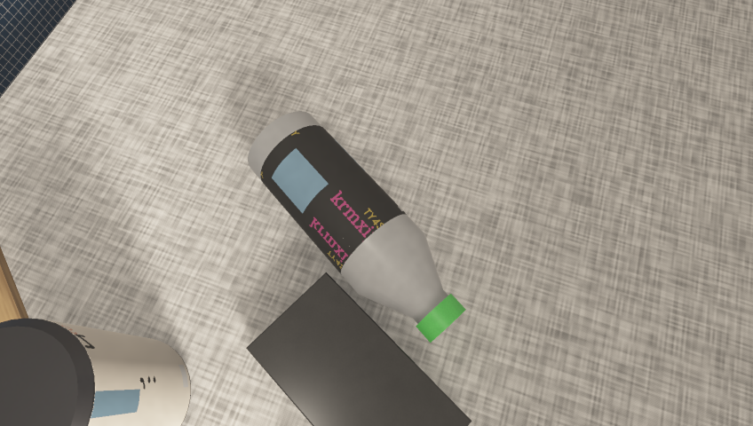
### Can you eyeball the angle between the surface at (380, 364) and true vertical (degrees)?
90°

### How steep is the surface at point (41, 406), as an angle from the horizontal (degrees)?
0°

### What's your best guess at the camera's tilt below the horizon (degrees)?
69°

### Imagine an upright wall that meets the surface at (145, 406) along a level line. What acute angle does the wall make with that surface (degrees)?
0°

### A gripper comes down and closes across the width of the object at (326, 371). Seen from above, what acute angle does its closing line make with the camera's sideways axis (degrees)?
45°

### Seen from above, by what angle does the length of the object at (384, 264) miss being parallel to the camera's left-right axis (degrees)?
49°

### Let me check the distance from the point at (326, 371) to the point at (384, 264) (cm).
7 centimeters

